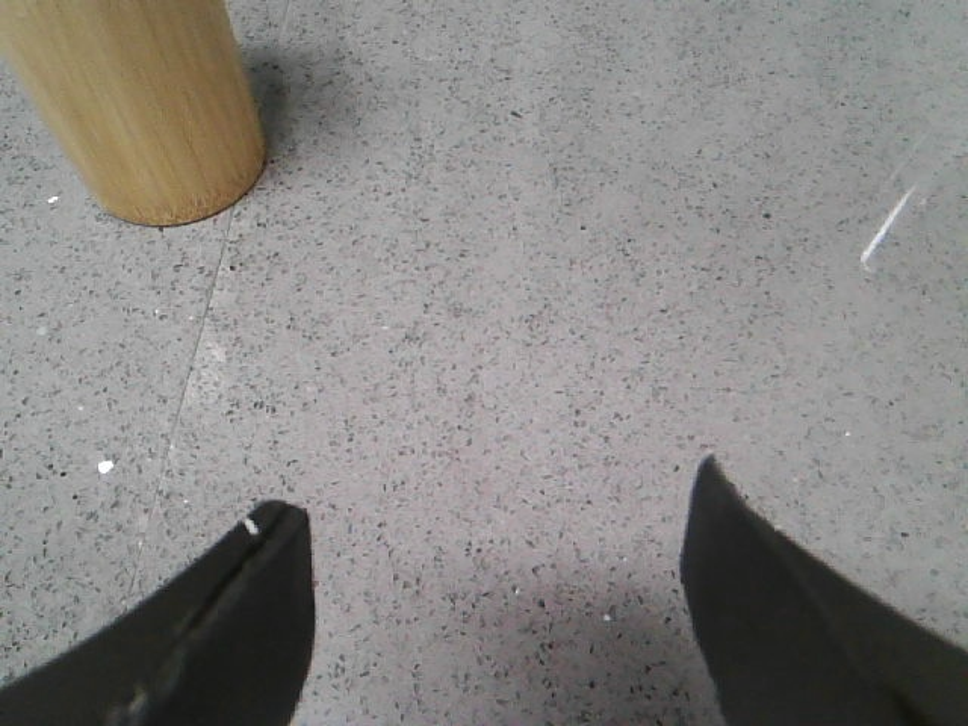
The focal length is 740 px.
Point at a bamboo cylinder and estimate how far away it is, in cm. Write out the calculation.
Position in the image: (136, 100)
Edges: (40, 113), (257, 113)
Size in the image = 257 - 40 = 217 px
True size ≈ 8.3 cm
Depth = focal length × true size / size in the image = 740 × 8.3 / 217 = 28.3 cm
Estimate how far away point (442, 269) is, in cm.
31.7
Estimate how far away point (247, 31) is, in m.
0.391
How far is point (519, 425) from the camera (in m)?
0.282
